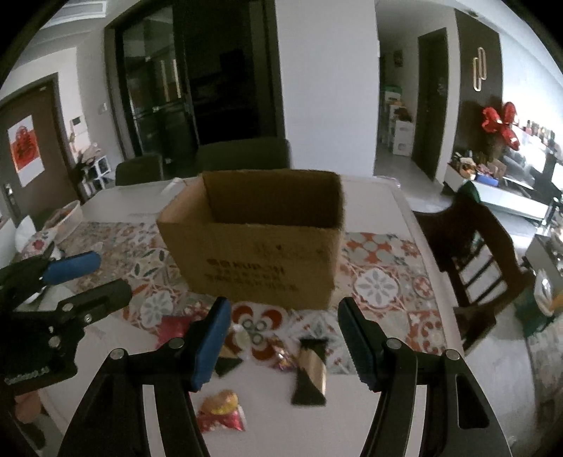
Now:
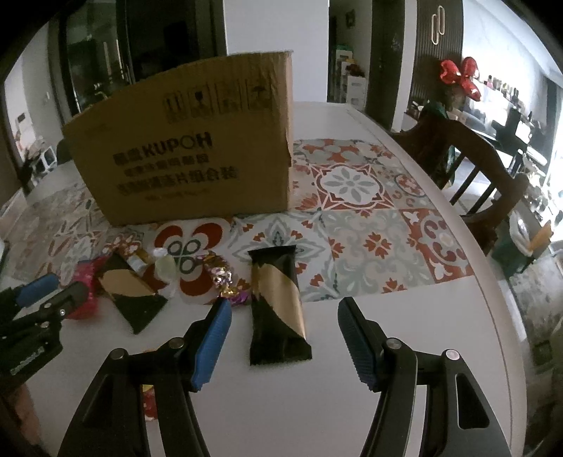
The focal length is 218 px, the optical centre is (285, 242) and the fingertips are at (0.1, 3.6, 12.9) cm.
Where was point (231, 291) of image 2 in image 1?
[286, 363]
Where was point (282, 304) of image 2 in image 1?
[315, 375]
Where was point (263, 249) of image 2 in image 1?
[308, 339]
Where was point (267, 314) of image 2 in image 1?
[305, 379]
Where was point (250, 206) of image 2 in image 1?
[303, 305]
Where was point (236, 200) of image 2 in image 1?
[294, 301]
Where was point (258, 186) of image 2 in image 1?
[310, 296]
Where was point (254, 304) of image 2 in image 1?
[298, 372]
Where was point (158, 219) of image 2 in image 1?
[233, 297]
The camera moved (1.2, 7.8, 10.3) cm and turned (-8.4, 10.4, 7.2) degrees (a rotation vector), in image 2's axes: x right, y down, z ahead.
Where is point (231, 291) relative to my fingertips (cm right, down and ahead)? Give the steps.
Match in image 1: (286, 363)
Lens distortion: too large to triangulate
Depth by eye: about 15.0 cm
Right of the camera: about -3.9 cm
Down from the camera: about 3.6 cm
From the fingertips = (right, down, depth) - fingertips = (-3.9, 3.6, 15.0) - (0.1, 3.6, 12.9) = (-4.0, 0.0, 2.1) cm
Between the fingers? no
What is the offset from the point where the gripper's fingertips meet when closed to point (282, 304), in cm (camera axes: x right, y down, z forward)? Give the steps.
Match in image 1: (315, 375)
Lens distortion: too large to triangulate
Depth by eye: about 14.3 cm
Right of the camera: about -0.1 cm
Down from the camera: about 4.2 cm
From the fingertips = (right, down, depth) - fingertips = (-0.1, 4.2, 14.3) - (0.1, 3.6, 12.9) = (-0.2, 0.6, 1.4) cm
Between the fingers? maybe
